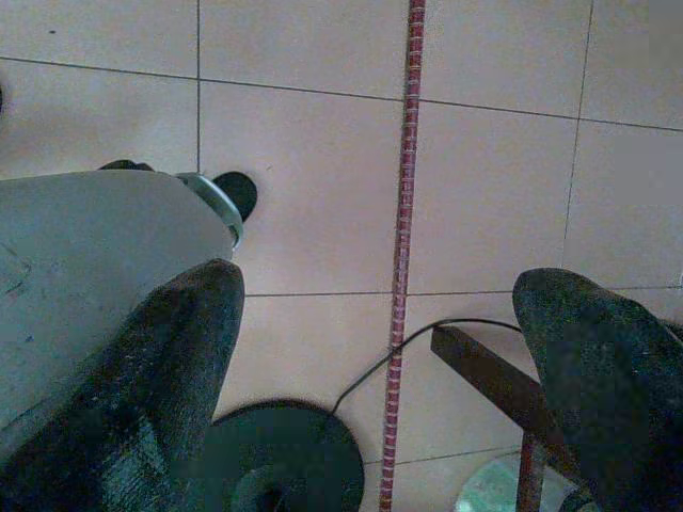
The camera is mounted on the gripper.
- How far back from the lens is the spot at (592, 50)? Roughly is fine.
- It's 0.72 m away.
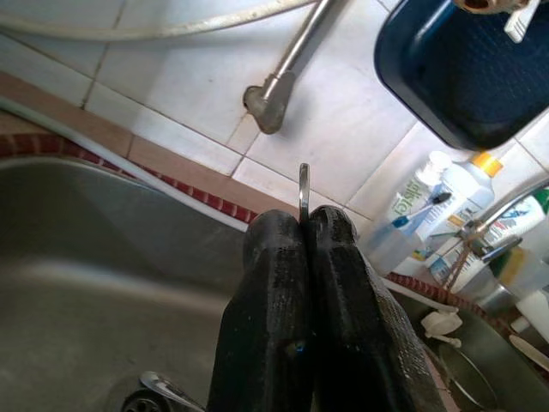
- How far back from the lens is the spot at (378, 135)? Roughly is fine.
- It's 0.48 m away.
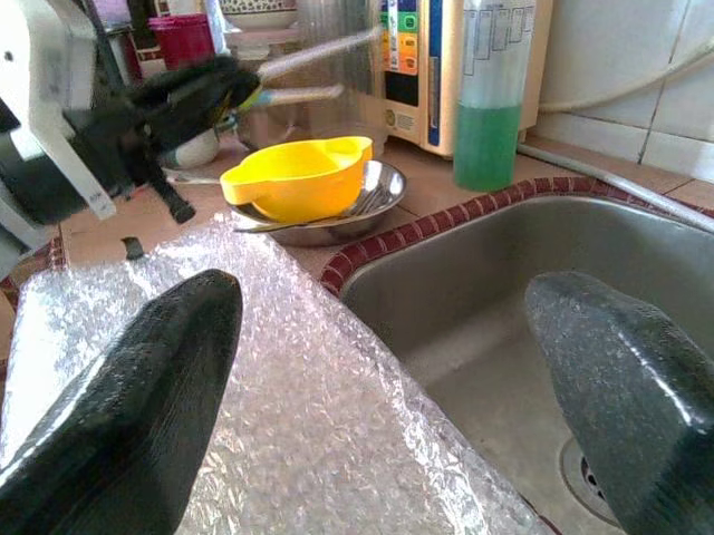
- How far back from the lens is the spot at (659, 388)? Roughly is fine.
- It's 0.06 m away.
